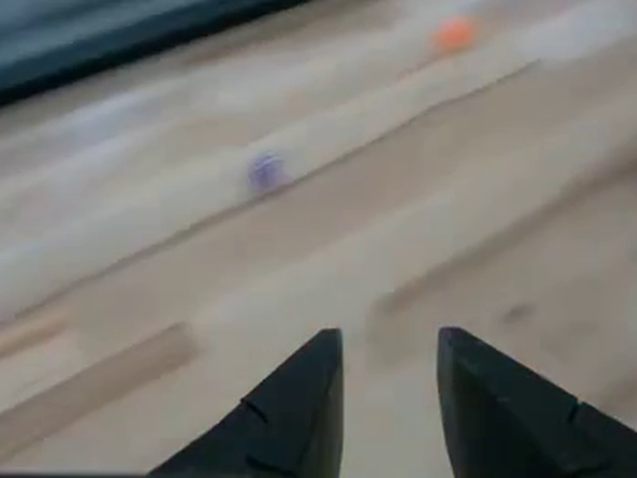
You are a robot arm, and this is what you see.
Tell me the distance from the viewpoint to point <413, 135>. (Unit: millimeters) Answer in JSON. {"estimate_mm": 393}
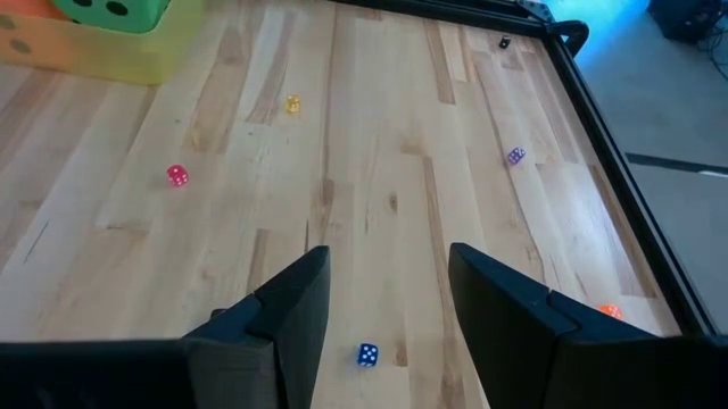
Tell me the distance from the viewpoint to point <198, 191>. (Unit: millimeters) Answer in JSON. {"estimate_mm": 339}
